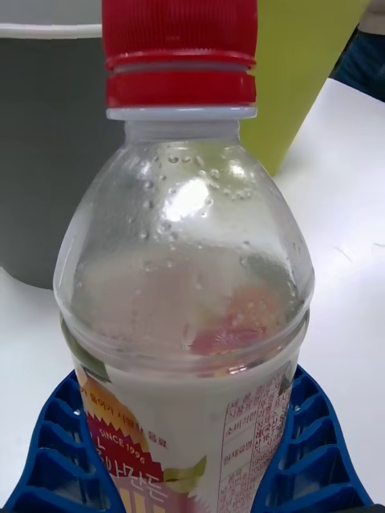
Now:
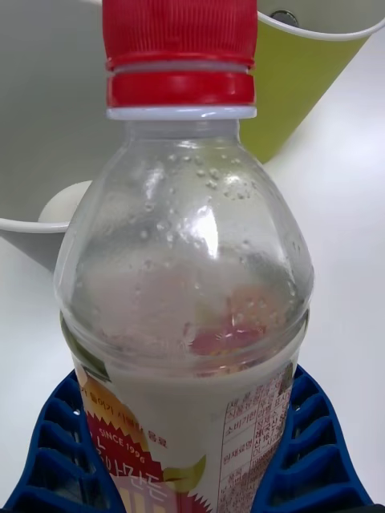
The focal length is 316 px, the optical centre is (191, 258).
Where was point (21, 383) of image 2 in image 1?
out of view
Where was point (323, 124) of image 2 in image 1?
[321, 155]
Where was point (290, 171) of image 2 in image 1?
[293, 190]
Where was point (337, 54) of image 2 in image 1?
[330, 23]
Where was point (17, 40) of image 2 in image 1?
out of view
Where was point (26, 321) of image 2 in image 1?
out of view
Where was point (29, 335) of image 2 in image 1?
out of view
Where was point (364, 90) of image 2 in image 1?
[356, 132]
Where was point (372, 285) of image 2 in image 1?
out of view
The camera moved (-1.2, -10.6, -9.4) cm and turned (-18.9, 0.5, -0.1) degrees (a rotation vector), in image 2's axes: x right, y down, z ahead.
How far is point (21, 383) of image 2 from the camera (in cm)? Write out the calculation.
Same point in image 1: out of view, so can't triangulate
Depth by eye ≈ 35.1 cm
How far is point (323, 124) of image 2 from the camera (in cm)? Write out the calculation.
Same point in image 1: (321, 155)
Lens distortion: small
Without the rotation = (321, 155) rotated by (18.9, -0.5, 0.1) degrees = (342, 21)
Shift in y = 21 − 124 = -103 px
Pixels from centre = 21 − 258 = -237 px
Depth = (focal length × move down − pixels from centre × move ahead) ÷ shift = (316 × (-10.6) − (-237) × (-9.4)) ÷ (-103) = (-3349.6 − 2227.8) ÷ (-103) = -5577.4 ÷ (-103) = 54.1 cm
